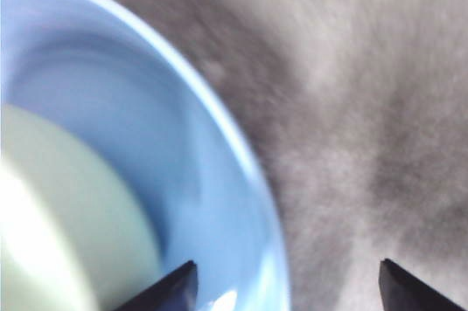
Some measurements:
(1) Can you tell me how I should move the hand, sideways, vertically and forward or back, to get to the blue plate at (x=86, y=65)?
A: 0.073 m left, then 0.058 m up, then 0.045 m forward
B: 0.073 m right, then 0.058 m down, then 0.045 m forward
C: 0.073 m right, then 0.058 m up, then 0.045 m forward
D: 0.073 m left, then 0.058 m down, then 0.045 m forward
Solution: A
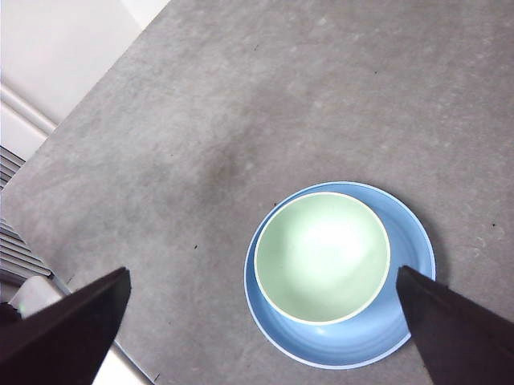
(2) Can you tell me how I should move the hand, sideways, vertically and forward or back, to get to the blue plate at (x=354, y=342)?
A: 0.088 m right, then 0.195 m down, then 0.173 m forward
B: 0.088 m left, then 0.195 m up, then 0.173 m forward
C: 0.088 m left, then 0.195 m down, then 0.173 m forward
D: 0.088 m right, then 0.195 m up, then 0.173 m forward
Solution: A
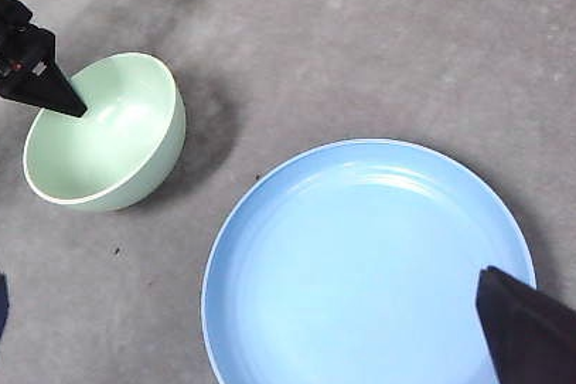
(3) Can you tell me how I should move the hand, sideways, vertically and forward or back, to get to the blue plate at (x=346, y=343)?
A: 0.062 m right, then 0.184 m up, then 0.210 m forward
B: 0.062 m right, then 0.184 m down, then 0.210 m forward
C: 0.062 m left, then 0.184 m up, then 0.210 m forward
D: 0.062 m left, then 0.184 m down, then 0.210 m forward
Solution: B
